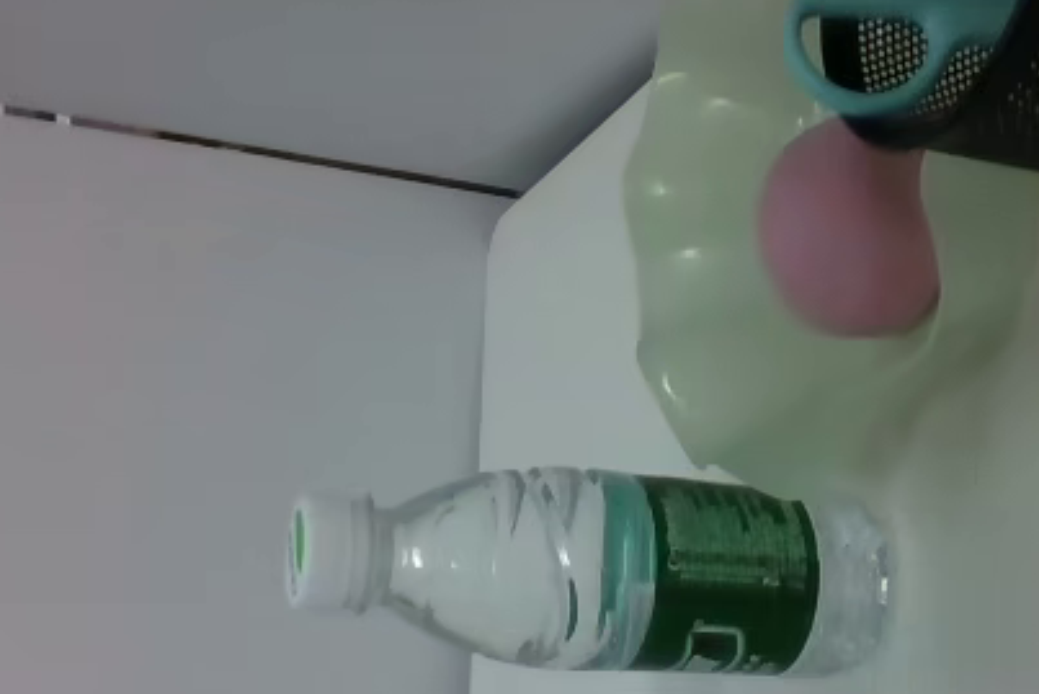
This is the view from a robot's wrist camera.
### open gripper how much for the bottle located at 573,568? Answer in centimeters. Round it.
6 cm

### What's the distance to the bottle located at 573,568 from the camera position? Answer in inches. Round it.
17 in

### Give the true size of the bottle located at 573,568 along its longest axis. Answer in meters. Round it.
0.18 m

